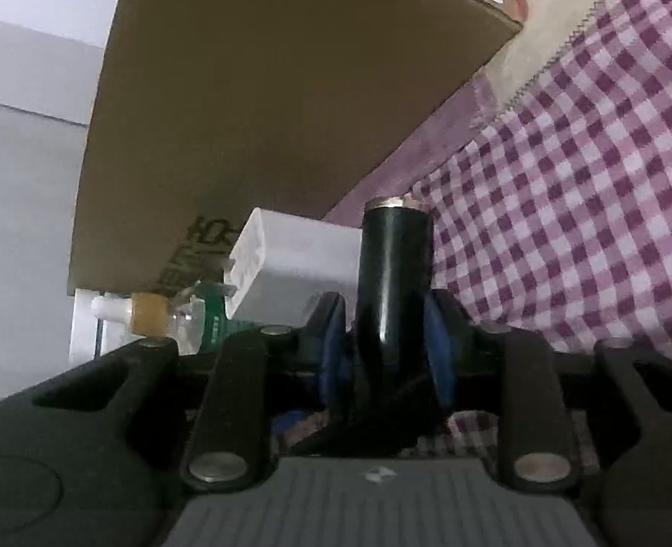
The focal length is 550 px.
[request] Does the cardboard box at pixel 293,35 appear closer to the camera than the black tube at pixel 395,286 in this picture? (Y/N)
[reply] N
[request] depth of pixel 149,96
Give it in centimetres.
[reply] 19.0 centimetres
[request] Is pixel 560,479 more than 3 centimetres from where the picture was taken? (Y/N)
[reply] Y
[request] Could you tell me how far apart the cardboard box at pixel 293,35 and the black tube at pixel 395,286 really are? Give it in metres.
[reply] 0.089 metres
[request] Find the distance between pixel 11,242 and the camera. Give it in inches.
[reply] 46.0 inches
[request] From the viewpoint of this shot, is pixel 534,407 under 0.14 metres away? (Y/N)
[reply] Y
